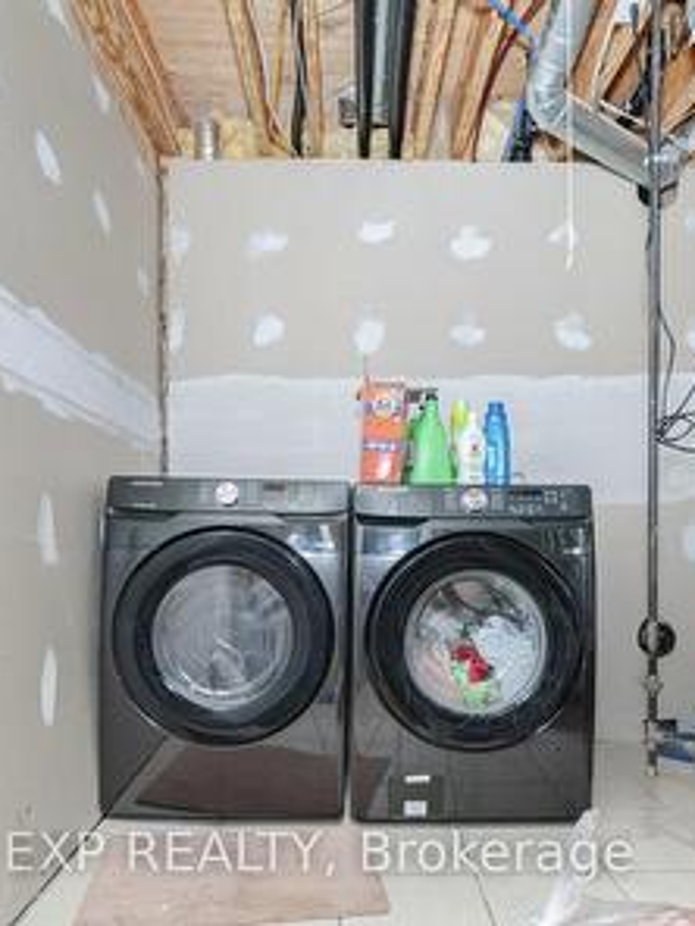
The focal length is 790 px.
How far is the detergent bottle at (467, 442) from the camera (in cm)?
239.8
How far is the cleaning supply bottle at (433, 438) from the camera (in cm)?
239.1
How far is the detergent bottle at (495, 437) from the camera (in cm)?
244.1
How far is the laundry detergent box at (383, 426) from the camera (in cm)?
244.3
